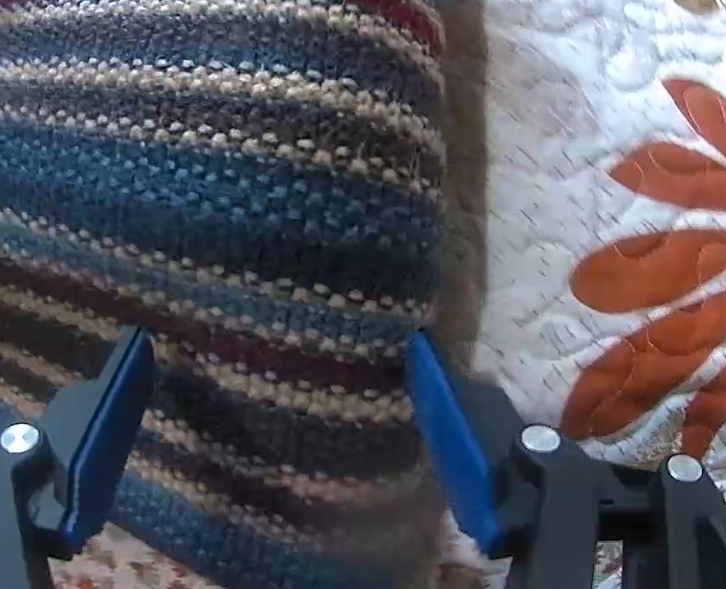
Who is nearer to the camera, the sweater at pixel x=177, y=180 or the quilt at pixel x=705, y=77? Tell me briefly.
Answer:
That's the sweater.
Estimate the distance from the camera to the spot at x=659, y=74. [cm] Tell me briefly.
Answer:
That's 18.1 centimeters.
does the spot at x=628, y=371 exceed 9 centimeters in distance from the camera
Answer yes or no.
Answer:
yes
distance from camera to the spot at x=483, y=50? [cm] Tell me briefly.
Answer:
Maybe 20.1 centimeters.
